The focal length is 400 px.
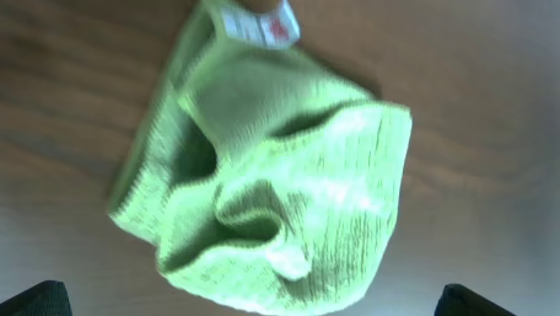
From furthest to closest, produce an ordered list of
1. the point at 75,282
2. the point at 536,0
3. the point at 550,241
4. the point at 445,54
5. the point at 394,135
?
the point at 550,241
the point at 536,0
the point at 445,54
the point at 394,135
the point at 75,282

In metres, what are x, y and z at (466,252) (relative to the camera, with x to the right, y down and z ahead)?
(0.175, 0.090, 0.390)

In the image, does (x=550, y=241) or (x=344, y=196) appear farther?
(x=550, y=241)

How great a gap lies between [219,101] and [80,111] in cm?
6.1

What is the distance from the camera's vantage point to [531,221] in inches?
18.80

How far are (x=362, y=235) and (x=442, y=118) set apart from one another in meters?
0.16

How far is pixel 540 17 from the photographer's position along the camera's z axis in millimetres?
441

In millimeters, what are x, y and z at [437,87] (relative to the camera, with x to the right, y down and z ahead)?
(127, -57, 335)

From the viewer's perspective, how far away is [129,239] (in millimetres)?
186

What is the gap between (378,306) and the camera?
0.31m

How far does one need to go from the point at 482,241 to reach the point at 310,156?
0.29 metres

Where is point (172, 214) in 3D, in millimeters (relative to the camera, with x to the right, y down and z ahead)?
(-48, 25, 175)

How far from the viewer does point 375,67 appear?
28.5 cm

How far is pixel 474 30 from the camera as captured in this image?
0.36 m

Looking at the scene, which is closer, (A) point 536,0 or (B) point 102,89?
(B) point 102,89

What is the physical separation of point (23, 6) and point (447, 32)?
0.30 meters

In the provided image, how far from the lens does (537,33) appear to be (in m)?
0.44

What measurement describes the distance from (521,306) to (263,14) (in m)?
0.47

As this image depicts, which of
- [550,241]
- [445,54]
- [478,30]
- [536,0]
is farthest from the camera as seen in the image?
[550,241]

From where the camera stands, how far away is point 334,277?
0.727 ft

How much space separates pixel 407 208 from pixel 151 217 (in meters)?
0.22

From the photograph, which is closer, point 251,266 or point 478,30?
point 251,266

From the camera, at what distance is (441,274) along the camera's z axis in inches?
14.45
